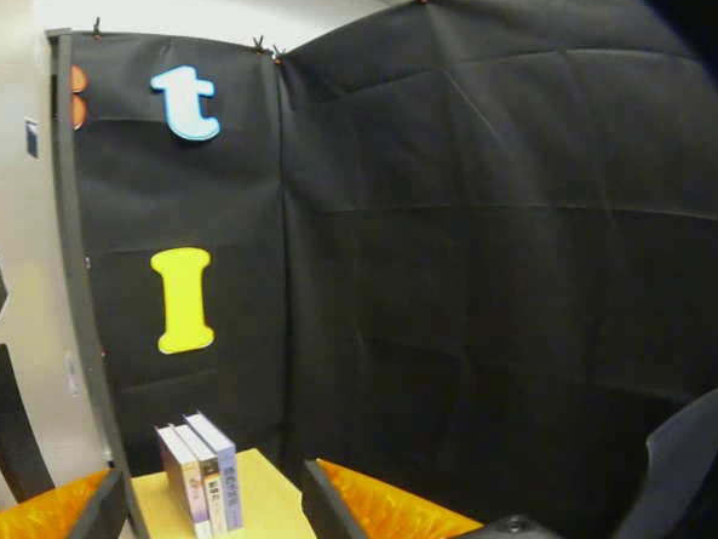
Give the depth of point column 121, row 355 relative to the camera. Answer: 83.0cm
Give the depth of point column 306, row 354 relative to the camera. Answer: 111.7cm
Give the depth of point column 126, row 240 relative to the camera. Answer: 83.1cm
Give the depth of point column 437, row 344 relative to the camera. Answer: 94.2cm
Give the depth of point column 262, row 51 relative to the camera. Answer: 107.2cm
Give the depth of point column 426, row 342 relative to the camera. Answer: 95.7cm
